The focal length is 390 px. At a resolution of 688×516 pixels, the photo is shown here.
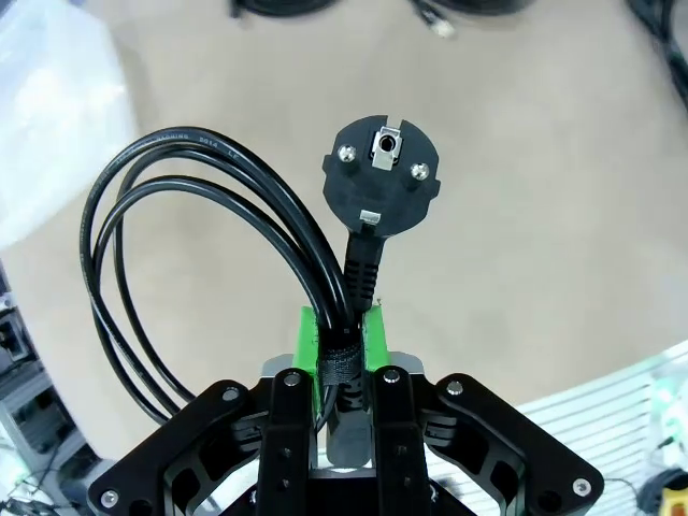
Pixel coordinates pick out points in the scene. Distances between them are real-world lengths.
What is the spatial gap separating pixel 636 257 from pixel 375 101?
11.11 inches

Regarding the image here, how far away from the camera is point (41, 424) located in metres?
1.188

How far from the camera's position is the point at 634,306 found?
1.005ft

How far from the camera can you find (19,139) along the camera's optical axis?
0.367 m

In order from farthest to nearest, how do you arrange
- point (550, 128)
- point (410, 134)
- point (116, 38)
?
point (116, 38) > point (550, 128) > point (410, 134)

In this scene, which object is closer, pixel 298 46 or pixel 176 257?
pixel 298 46

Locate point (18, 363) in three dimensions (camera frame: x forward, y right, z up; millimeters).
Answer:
(1429, -1643, -505)

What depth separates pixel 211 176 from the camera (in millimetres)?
349

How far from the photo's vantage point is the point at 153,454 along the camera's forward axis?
82 mm

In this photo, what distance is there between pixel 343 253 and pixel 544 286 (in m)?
0.186

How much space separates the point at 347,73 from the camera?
304mm

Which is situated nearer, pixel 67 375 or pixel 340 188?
pixel 340 188

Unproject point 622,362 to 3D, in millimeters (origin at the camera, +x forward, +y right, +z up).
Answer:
(322, 290, -102)

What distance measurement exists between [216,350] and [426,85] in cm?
33.5

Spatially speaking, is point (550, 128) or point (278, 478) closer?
point (278, 478)

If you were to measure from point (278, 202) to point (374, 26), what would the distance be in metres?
0.240

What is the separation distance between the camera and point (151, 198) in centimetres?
36.7

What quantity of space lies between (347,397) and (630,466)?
700 mm

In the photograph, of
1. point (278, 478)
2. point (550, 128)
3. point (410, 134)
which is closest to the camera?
point (278, 478)

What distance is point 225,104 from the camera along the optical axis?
0.329 metres

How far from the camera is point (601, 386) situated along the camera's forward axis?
47.7 cm

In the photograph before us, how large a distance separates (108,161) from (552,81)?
0.439m

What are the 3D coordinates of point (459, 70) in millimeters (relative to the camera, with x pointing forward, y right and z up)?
(286, 96, 161)
